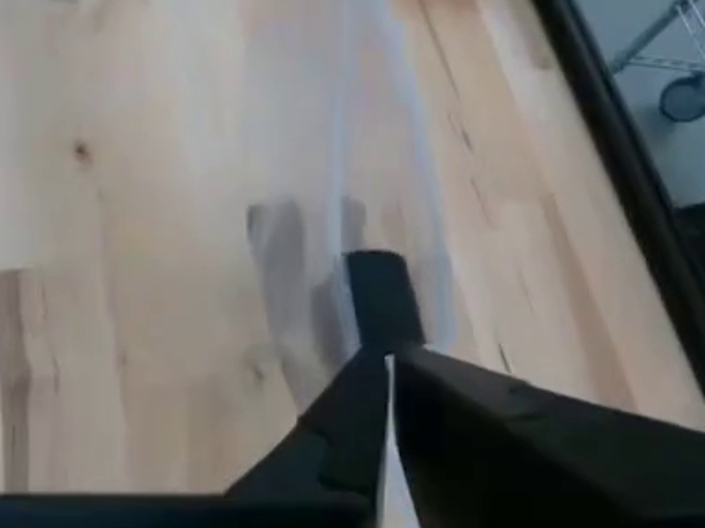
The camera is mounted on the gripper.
Input: Please give distance of pixel (x=606, y=424) from pixel (x=678, y=142). Report lengths in mm.
Output: 1828 millimeters
Input: What's the distance between pixel (x=505, y=166) and pixel (x=240, y=394) in mm?
Output: 215 millimeters
Input: From the camera, how far is pixel (x=678, y=142) in mm?
Output: 1641 millimeters
Input: Quick one: depth of pixel (x=606, y=424) in mm?
Output: 63 millimeters
Input: Relative to the camera, is pixel (x=166, y=203) nearer than pixel (x=446, y=403)? Return a boolean.
Output: false
Input: Work out whether pixel (x=505, y=166) or pixel (x=236, y=444) is the more distant one.
Output: pixel (x=505, y=166)
Input: What distance is pixel (x=240, y=394) from the camera at in mm?
Output: 256 millimeters
